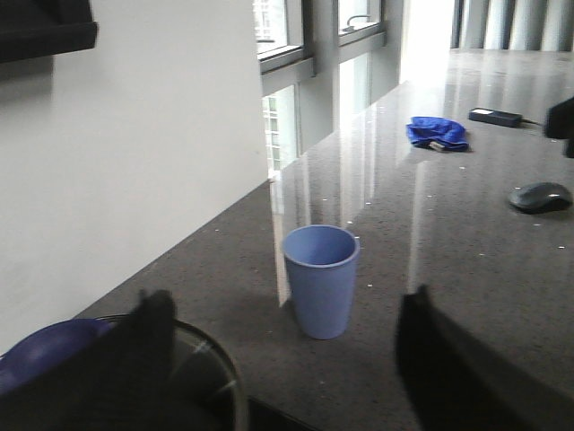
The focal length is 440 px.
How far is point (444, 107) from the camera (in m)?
1.307
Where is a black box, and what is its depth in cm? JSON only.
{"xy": [495, 116], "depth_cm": 113.5}
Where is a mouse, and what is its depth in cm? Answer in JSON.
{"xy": [540, 197], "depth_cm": 71.1}
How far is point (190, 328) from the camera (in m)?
0.300
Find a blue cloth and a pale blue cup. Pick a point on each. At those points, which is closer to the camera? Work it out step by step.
Blue cloth: pixel (437, 134), depth ≈ 101.2 cm
Pale blue cup: pixel (320, 279), depth ≈ 43.1 cm
Compare the depths: 43.1 < 101.2
Answer: pale blue cup
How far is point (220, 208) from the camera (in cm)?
74.8
